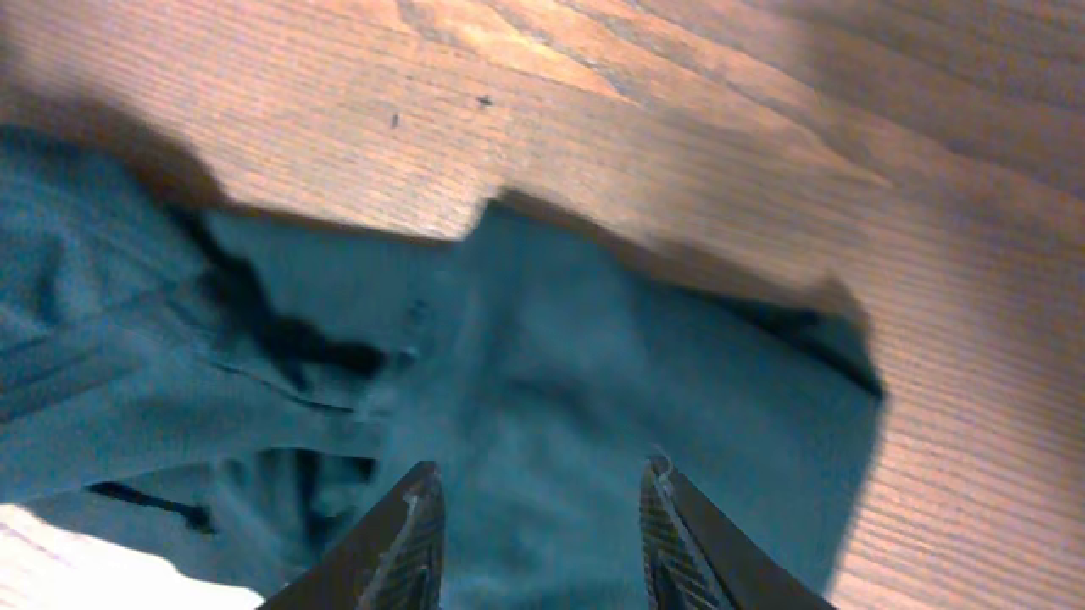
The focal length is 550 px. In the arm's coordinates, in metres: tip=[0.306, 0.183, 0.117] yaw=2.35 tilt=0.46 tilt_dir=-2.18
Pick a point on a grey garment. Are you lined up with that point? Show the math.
Grey garment: pixel (265, 353)
Where the gripper would land: (564, 402)
Gap right in the picture: about -0.112 m
Gap up in the picture: about 0.018 m
Picture right, in the arm's axes = (cos(yaw), sin(yaw)) = (cos(2.35), sin(2.35)) = (-0.703, 0.711)
Picture up, in the arm's axes = (-sin(yaw), cos(yaw)) = (-0.711, -0.703)
Move = gap right * picture right + gap up * picture up = -0.112 * (-0.703, 0.711) + 0.018 * (-0.711, -0.703) = (0.066, -0.092) m
New position = tip + move = (0.306, 0.183) + (0.066, -0.092) = (0.372, 0.091) m
Length of the move = sqrt(0.066^2 + (-0.092)^2) = 0.113 m
Lined up (within 0.02 m)? 0.113 >= 0.02, so no
